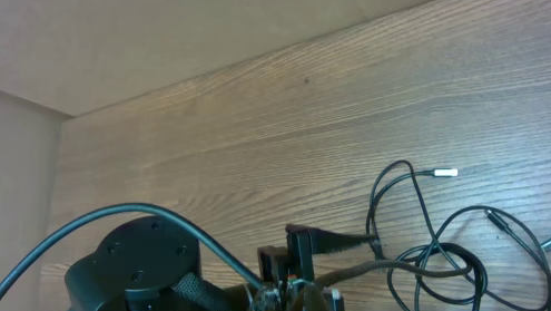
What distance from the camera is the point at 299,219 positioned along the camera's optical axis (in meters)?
0.561

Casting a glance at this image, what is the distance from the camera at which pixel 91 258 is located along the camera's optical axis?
0.689ft

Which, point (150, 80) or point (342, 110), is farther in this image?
point (150, 80)

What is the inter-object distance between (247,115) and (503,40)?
415 millimetres

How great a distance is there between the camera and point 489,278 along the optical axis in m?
0.405

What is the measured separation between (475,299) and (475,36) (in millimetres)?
343

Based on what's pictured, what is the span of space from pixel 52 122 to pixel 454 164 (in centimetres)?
100.8

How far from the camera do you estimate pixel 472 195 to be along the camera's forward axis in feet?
1.430

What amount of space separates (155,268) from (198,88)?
594mm

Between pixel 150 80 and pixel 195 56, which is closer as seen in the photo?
pixel 195 56

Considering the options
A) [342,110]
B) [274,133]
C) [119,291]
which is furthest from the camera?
[274,133]

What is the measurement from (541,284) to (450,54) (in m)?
0.313

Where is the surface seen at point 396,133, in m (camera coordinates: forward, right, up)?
(0.508, 0.174, 0.032)

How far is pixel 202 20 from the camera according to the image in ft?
1.967

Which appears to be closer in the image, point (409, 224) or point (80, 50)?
point (409, 224)

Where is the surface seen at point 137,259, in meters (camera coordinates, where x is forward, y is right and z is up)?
(0.211, -0.079, -0.060)

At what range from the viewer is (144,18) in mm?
601

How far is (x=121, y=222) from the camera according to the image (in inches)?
31.11

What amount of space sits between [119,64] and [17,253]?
55.4 cm

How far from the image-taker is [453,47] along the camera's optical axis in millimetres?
492

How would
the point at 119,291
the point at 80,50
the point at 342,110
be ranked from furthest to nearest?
1. the point at 80,50
2. the point at 342,110
3. the point at 119,291

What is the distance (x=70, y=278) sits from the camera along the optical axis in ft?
0.658

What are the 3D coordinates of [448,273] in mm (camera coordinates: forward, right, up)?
(429, 215, -147)
